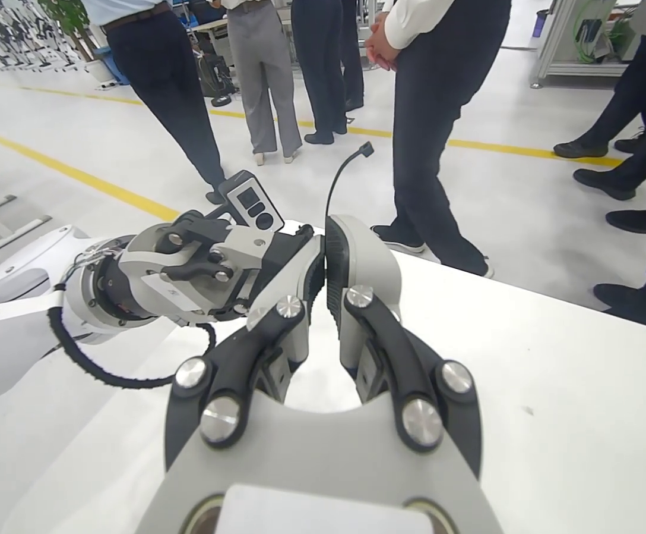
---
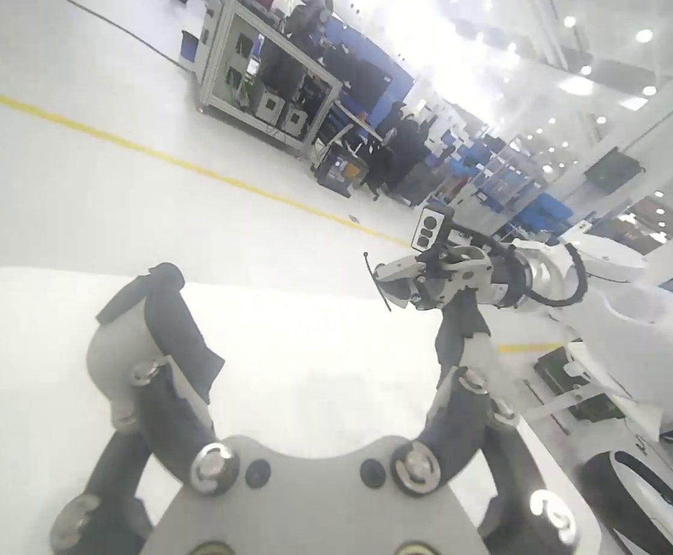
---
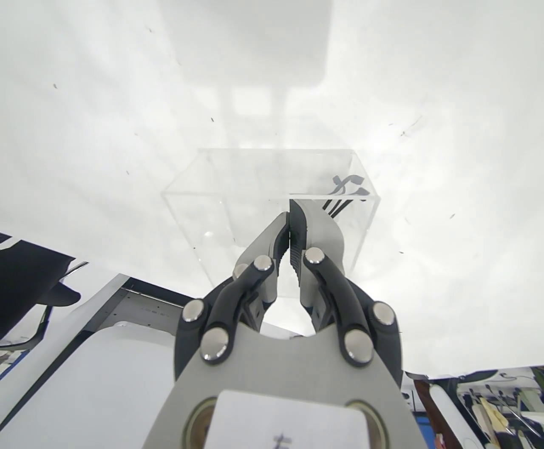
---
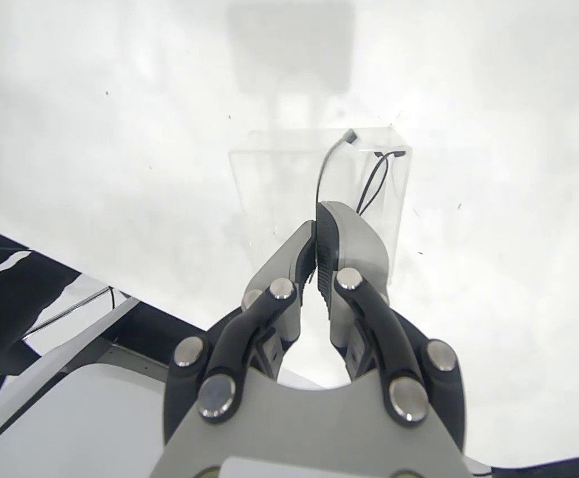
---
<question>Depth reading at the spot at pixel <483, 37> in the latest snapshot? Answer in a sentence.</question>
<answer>Measured from the camera, the spot at pixel <483, 37> in the latest snapshot is 11 cm away.</answer>
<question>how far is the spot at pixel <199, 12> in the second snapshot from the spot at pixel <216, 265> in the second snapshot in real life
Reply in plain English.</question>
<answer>Straight-line distance, the spot at pixel <216, 265> in the second snapshot to the spot at pixel <199, 12> in the second snapshot: 577 cm.</answer>
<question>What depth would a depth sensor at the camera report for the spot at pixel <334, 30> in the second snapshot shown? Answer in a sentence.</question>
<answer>The spot at pixel <334, 30> in the second snapshot shown appears at a camera distance of 304 cm.</answer>
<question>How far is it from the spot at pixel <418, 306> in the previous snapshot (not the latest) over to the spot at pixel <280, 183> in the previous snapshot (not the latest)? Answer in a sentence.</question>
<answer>Going straight from the spot at pixel <418, 306> in the previous snapshot (not the latest) to the spot at pixel <280, 183> in the previous snapshot (not the latest) covers 22 cm.</answer>
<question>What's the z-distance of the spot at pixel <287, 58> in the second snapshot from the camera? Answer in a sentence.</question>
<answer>From where the picture was taken, the spot at pixel <287, 58> in the second snapshot is about 279 cm away.</answer>
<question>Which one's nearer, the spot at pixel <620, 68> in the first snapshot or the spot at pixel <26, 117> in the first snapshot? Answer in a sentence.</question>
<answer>Between the spot at pixel <620, 68> in the first snapshot and the spot at pixel <26, 117> in the first snapshot, the lens is nearest to the spot at pixel <620, 68> in the first snapshot.</answer>
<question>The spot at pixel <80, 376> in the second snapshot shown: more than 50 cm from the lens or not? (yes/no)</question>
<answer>no</answer>
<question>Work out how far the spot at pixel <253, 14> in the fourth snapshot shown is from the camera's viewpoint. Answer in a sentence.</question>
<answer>The distance from the camera to the spot at pixel <253, 14> in the fourth snapshot shown is 12 cm.</answer>
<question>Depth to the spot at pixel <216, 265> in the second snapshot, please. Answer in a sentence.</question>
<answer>The camera is separated from the spot at pixel <216, 265> in the second snapshot by 143 cm.</answer>
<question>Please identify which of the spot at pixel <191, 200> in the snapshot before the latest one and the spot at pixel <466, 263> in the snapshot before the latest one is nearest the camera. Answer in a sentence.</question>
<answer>Of the spot at pixel <191, 200> in the snapshot before the latest one and the spot at pixel <466, 263> in the snapshot before the latest one, the camera is closer to the spot at pixel <191, 200> in the snapshot before the latest one.</answer>
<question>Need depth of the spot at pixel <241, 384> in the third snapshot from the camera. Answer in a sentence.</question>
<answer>In camera coordinates, the spot at pixel <241, 384> in the third snapshot has a depth of 5 cm.</answer>
